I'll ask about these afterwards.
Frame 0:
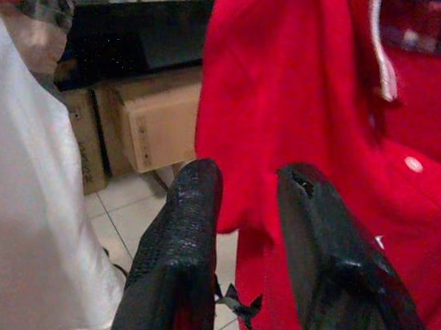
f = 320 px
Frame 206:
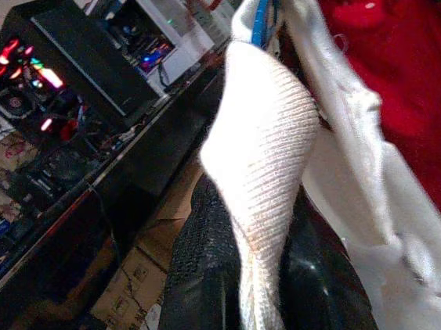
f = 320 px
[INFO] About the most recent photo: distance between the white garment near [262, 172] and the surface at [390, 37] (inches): 20.2
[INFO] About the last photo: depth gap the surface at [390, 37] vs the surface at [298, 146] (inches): 15.9
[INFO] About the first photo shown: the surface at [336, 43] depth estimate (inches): 7.6
